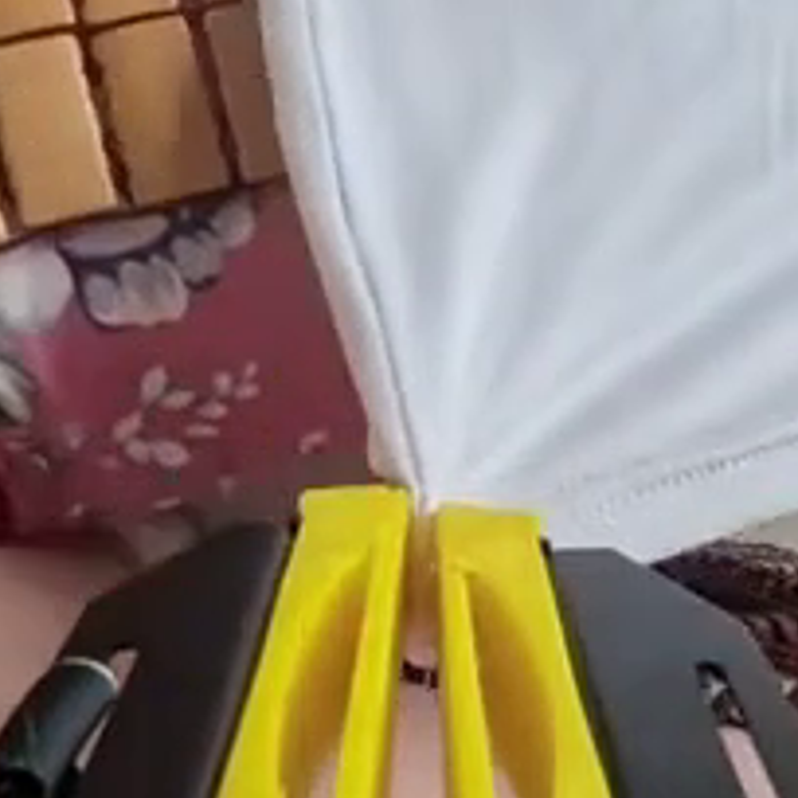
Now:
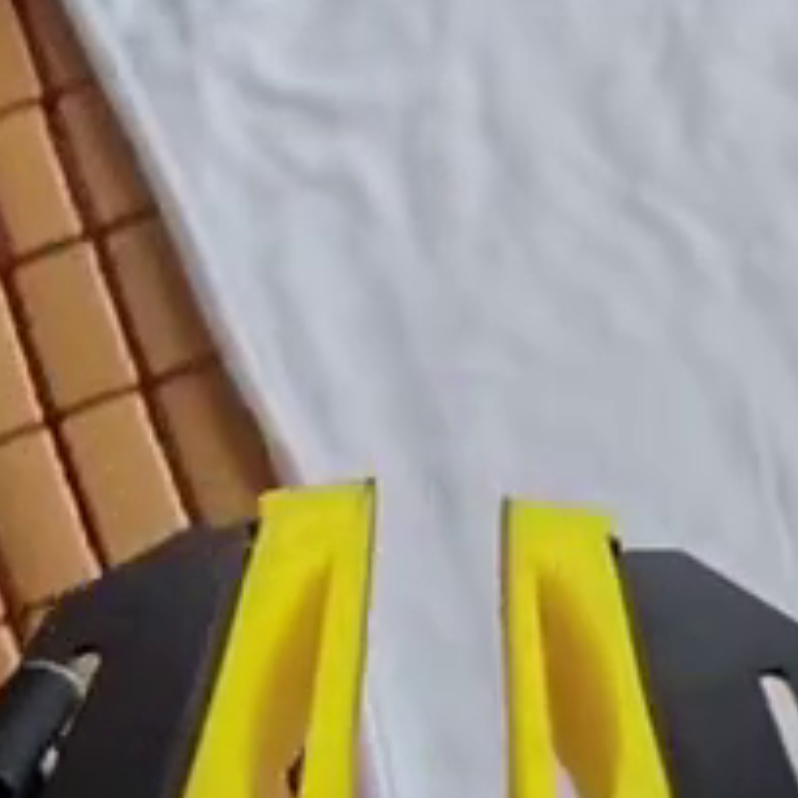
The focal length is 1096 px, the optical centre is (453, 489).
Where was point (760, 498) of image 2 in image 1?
out of view
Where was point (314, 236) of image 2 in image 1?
out of view
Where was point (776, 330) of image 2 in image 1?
out of view
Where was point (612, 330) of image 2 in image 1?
out of view
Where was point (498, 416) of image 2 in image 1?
out of view
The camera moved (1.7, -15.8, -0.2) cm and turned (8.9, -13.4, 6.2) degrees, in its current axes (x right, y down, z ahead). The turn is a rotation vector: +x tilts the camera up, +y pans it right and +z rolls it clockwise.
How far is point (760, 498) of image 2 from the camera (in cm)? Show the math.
Same point in image 1: out of view, so can't triangulate
Depth by eye: about 26.8 cm
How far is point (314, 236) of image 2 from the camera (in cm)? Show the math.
Same point in image 1: out of view, so can't triangulate
Depth by eye: about 27.0 cm
